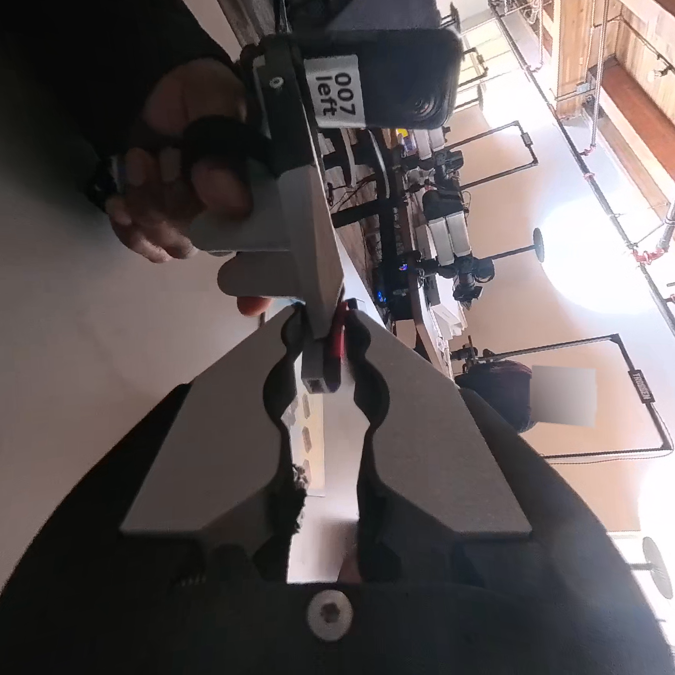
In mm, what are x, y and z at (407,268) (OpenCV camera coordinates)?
(272, -267, 1526)

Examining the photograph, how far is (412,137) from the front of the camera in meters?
2.559

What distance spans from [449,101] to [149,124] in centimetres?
15.5

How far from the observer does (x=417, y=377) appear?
0.326 feet

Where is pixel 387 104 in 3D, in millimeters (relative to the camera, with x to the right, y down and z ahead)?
(28, -131, 223)

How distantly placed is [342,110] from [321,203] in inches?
4.52

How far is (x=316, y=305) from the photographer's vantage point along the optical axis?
0.467ft

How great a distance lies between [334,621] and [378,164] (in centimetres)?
151.4

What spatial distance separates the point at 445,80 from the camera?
20.6 cm

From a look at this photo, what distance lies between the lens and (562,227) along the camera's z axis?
473.4 cm

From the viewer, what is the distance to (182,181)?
0.182 metres

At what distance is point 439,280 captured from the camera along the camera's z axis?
1.706 meters

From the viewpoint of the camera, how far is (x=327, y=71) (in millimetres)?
215

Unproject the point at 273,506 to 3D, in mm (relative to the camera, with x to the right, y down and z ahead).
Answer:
(-11, 30, 70)

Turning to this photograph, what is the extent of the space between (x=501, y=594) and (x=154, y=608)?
0.048m

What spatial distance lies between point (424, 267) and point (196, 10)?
1199mm

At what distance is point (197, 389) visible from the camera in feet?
0.303

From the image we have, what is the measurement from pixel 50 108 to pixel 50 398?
151 mm
